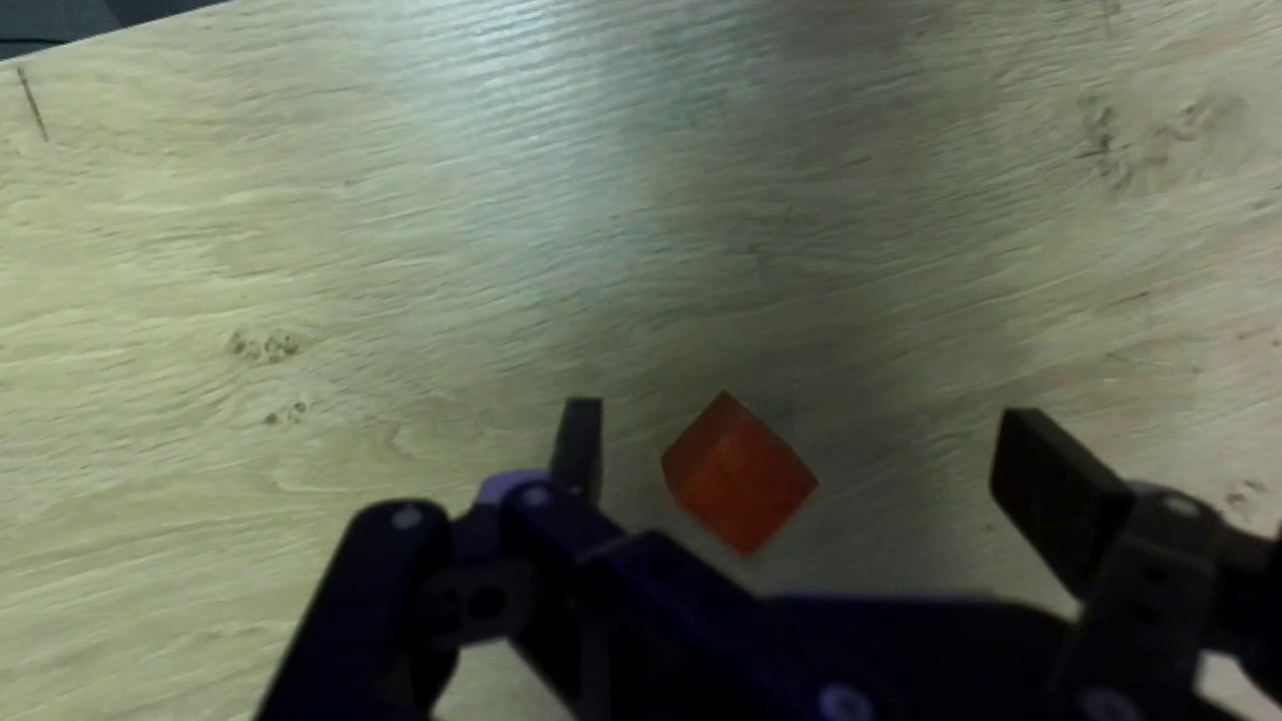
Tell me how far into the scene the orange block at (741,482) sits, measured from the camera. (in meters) 0.259 m
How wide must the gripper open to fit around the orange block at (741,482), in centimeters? 5.0 cm
